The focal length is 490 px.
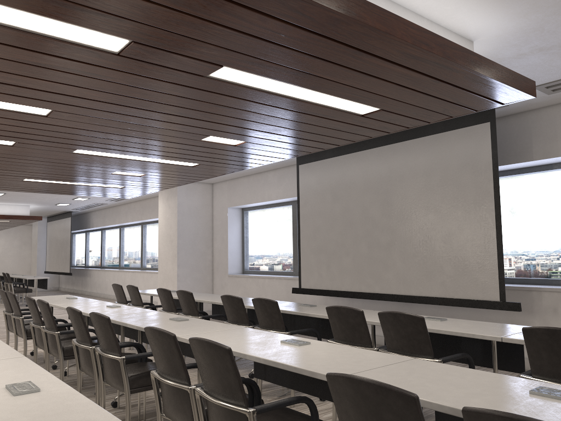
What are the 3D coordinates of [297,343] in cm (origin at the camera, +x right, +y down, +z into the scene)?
(10, 80, 293)

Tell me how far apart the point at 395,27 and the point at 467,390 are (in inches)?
70.9

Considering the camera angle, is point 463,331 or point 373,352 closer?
point 373,352

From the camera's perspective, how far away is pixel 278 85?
3.31m

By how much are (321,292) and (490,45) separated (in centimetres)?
431

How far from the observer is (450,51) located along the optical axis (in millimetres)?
2891

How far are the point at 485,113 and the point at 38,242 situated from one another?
61.3 ft

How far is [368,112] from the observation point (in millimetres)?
3961

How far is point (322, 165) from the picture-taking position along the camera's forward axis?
7.27 meters

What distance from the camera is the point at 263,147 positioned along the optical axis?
204 inches

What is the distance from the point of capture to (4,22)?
236 cm

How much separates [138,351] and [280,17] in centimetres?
286

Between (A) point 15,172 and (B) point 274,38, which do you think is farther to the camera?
(A) point 15,172

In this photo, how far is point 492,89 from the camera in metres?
3.41

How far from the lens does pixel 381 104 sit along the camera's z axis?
3.74 meters

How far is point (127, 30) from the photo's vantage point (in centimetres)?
245

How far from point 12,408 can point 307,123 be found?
314 centimetres

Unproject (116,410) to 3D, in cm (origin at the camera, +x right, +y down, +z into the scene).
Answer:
(-142, 174, 423)

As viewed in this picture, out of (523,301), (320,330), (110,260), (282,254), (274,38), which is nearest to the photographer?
(274,38)

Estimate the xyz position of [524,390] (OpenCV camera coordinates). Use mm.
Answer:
(962, 708, 1914)

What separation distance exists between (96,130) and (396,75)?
270 cm

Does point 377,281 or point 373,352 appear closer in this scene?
point 373,352

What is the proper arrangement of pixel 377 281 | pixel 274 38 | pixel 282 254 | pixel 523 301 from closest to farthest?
pixel 274 38
pixel 523 301
pixel 377 281
pixel 282 254
